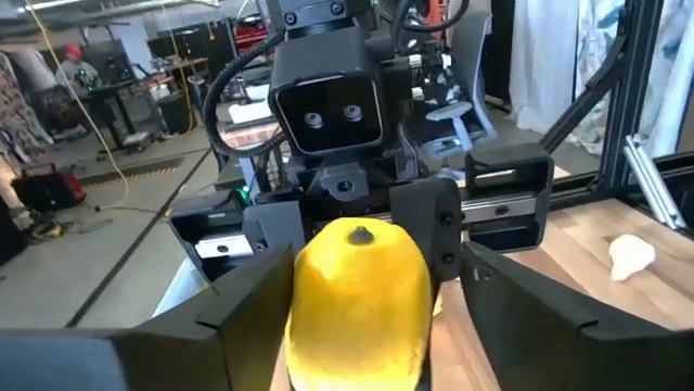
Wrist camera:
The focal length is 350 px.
The lemon appears at a camera distance of 9 cm.
